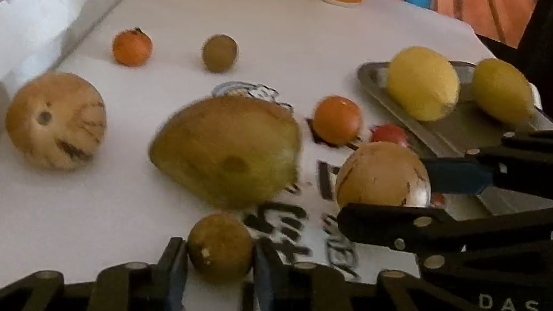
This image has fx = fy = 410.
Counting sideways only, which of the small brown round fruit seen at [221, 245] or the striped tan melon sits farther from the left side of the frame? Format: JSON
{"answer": "the small brown round fruit"}
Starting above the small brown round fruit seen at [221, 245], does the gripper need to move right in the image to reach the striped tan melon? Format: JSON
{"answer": "no"}
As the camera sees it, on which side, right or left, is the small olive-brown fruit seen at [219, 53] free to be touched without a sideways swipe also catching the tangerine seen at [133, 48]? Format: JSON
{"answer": "right"}
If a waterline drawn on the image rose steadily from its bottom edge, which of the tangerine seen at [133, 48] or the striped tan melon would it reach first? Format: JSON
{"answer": "the striped tan melon"}
